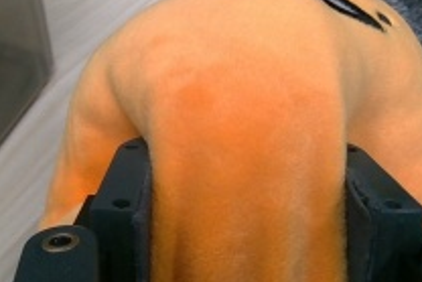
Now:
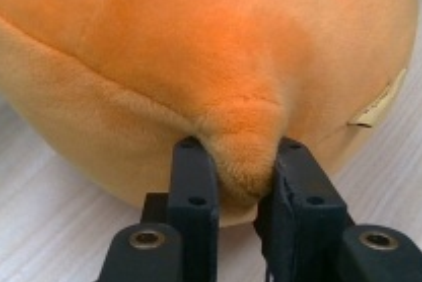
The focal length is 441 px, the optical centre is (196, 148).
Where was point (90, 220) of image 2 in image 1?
out of view
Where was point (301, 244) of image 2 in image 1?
on the gripper
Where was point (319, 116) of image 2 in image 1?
hidden
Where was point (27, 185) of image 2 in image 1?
out of view
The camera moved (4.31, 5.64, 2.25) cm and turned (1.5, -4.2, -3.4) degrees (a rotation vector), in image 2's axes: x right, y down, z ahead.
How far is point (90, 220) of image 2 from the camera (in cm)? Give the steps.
Match in image 1: out of view, so can't triangulate
Estimated depth ≈ 16.2 cm
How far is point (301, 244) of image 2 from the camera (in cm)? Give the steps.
Match in image 1: it moves with the camera, so can't triangulate
Estimated depth ≈ 7.7 cm
